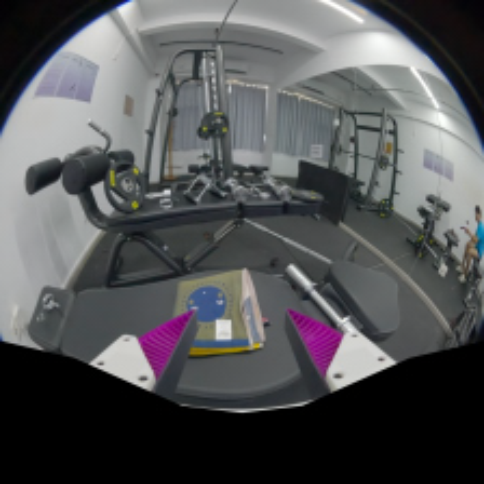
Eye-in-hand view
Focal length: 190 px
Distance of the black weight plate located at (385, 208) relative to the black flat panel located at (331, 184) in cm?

178.9

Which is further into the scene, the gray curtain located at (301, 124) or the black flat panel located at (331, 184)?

gray curtain

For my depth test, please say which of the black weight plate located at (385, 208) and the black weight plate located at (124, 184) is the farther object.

black weight plate located at (385, 208)

